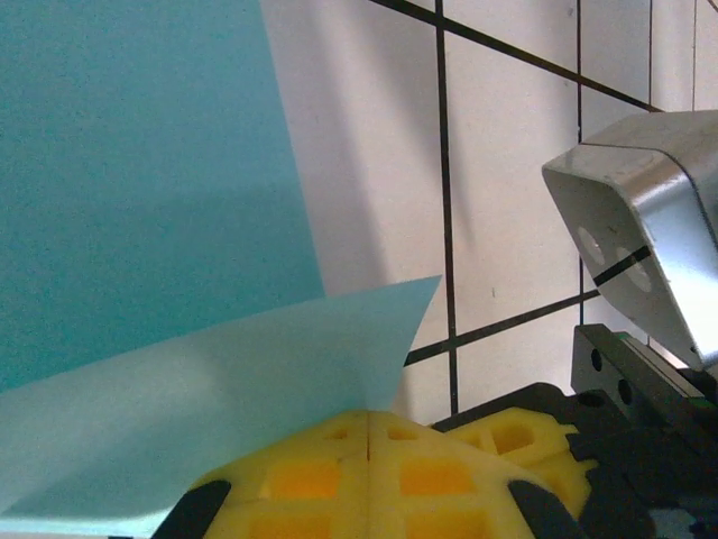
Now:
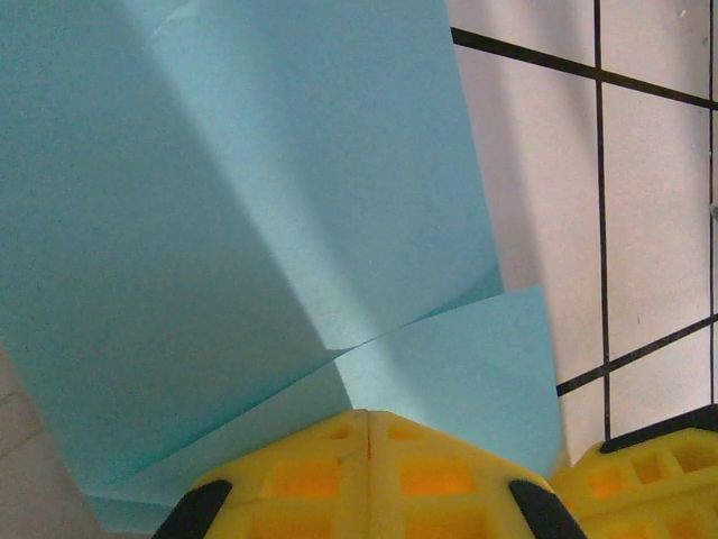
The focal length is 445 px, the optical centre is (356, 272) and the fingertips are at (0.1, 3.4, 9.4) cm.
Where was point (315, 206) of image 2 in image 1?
out of view
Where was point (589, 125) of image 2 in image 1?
[426, 74]
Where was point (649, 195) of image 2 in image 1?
[503, 162]
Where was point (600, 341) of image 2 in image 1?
[444, 315]
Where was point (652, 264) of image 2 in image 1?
[509, 239]
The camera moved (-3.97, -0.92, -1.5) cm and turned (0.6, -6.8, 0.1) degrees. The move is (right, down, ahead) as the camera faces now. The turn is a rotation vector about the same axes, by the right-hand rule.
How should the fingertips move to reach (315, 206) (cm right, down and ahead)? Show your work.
Match in image 1: out of view, so can't triangulate
Depth by eye: about 8.8 cm
Right of the camera = (x - centre x) * depth / focal length = (315 - 356) * 8.8 / 445 = -0.8 cm
Down from the camera = (y - centre y) * depth / focal length = (206 - 272) * 8.8 / 445 = -1.3 cm
Offset = (right, down, depth) - fingertips = (-0.8, -1.3, 8.8) - (0.1, 3.4, 9.4) = (-0.9, -4.7, -0.6) cm
Between the fingers? no
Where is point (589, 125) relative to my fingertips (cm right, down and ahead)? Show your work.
Match in image 1: (426, 74)
Lens distortion: small
With the camera's turn undone = (426, 74) rotated by (-0.6, 6.8, -0.1) degrees = (481, 74)
Parallax in x = 481 - 589 = -108 px
Pixels from centre = 481 - 356 = 125 px
Depth = (focal length * move right - pixels from centre * move ahead) / parallax = (445 * (-3.97) - 125 * (-1.5)) / (-108) = (-1766.65 - (-187.5)) / (-108) = -1579.15 / (-108) = 14.6 cm
Right of the camera = (x - centre x) * depth / focal length = (589 - 356) * 14.6 / 445 = 7.6 cm
Down from the camera = (y - centre y) * depth / focal length = (125 - 272) * 14.6 / 445 = -4.8 cm
Offset = (right, down, depth) - fingertips = (7.6, -4.8, 14.6) - (0.1, 3.4, 9.4) = (7.5, -8.2, 5.2) cm
Between the fingers? no
